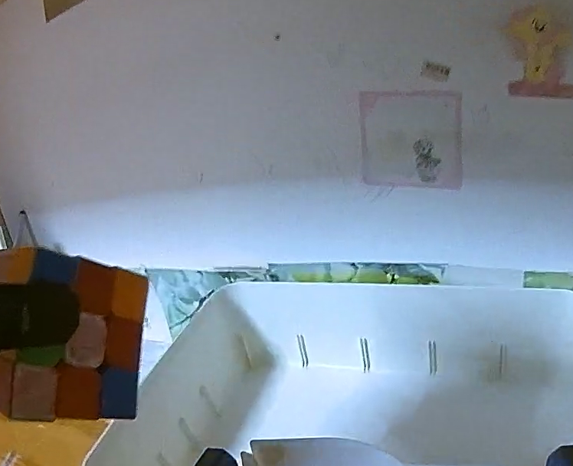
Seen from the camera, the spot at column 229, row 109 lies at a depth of 37.5cm.
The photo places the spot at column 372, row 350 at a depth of 39.3cm.
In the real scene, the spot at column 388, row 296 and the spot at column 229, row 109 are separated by 19.8cm, point to point.
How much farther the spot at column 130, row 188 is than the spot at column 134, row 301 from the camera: 27.0cm.
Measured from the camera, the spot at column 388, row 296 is 36.6cm away.
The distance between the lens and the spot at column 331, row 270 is 39.4cm.
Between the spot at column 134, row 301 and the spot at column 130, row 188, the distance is 29.5cm.
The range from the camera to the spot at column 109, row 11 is 38.4cm.
